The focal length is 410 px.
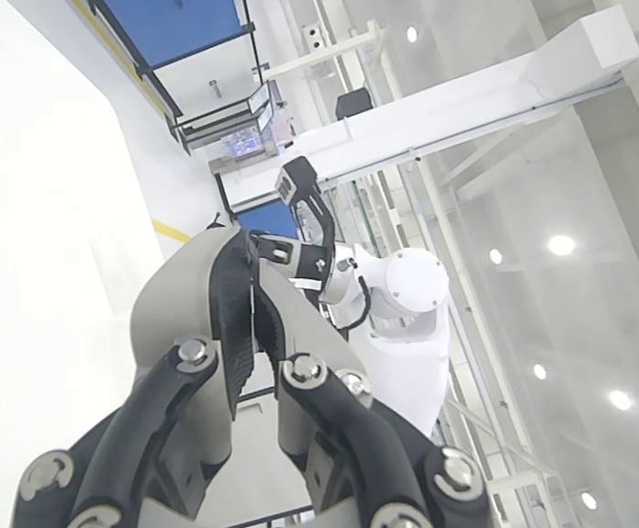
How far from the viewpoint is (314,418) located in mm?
85

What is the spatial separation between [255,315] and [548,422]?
204.41 inches

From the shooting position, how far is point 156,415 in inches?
3.02

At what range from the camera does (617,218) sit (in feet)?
10.73

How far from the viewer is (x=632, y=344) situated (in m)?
3.48

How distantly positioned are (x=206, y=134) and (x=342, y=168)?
1.50 m

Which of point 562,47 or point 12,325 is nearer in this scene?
point 12,325

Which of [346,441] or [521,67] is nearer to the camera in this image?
[346,441]

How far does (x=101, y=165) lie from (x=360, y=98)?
3409 millimetres

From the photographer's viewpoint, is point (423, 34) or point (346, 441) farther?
point (423, 34)

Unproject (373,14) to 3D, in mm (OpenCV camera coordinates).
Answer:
(555, -2837, 4643)

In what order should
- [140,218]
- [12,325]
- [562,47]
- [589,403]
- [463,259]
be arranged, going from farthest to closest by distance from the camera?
1. [463,259]
2. [589,403]
3. [562,47]
4. [140,218]
5. [12,325]

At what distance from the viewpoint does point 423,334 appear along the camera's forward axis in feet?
1.58

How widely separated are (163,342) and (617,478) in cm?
487.4

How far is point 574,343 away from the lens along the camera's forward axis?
13.119 ft

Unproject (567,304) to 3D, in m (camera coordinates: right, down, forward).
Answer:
(1.995, 0.308, 3.917)

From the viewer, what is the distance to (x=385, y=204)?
5.15 meters

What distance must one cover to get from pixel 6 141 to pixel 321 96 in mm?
4645

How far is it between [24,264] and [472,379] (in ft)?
17.86

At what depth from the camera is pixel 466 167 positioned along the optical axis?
4.45m

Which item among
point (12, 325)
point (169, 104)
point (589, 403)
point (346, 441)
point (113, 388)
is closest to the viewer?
point (346, 441)

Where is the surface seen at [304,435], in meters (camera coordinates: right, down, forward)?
(-0.005, 0.037, 0.091)

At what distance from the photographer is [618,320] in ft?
11.54
